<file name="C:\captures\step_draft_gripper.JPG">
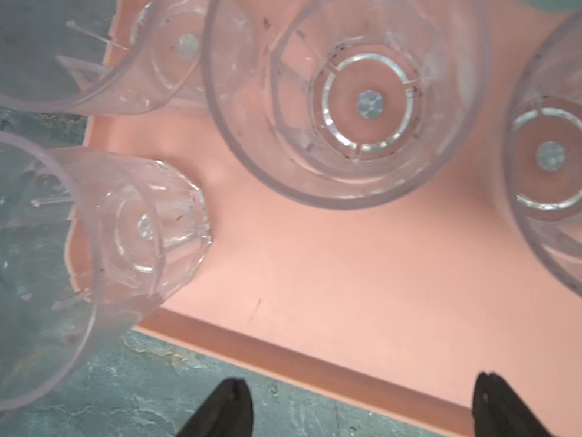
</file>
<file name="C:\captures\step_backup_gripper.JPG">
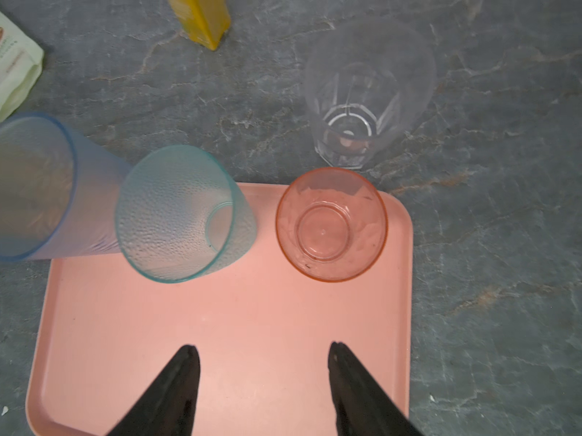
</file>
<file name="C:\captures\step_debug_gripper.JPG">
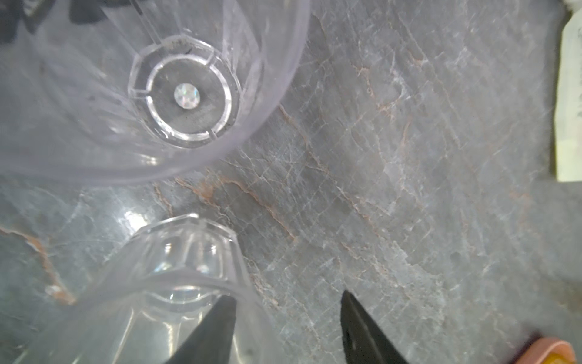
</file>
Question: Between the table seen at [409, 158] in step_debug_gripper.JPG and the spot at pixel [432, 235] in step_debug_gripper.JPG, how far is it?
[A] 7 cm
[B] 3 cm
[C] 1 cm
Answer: A

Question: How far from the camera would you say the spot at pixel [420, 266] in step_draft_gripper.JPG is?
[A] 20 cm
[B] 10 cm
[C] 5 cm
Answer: A

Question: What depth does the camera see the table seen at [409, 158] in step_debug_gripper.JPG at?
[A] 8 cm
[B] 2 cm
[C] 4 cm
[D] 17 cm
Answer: D

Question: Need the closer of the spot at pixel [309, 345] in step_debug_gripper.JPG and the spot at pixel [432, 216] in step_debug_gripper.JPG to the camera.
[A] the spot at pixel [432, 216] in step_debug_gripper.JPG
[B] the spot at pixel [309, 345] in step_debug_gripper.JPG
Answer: B

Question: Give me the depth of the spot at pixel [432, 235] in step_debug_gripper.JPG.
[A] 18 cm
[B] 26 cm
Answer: A

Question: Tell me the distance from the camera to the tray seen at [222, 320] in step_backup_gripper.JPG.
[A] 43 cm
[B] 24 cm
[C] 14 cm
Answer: B

